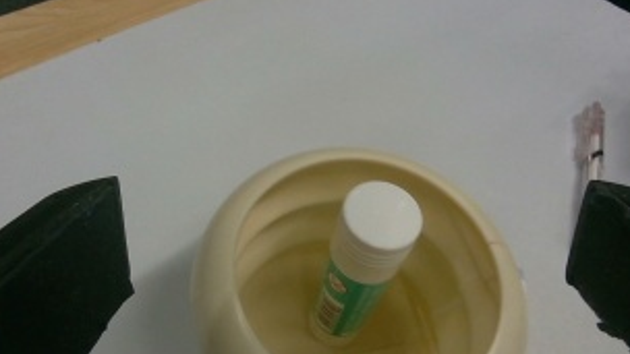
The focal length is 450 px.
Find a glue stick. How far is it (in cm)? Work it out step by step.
Position in the image: (380, 224)
Opposite edges: (331, 254), (394, 275)
Apparent span = √((394 − 331)² + (275 − 254)²) = 66 px
Actual span ≈ 2.2 cm
Depth = focal length × actual span / apparent span = 450 × 2.2 / 66 = 15.0 cm
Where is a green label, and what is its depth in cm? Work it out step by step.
Position in the image: (349, 297)
Opposite edges: (321, 294), (370, 312)
Apparent span = √((370 − 321)² + (312 − 294)²) = 52 px
Actual span ≈ 2.0 cm
Depth = focal length × actual span / apparent span = 450 × 2.0 / 52 = 17.3 cm
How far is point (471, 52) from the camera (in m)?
0.358
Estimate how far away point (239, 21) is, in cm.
35.1
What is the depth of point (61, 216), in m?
0.071
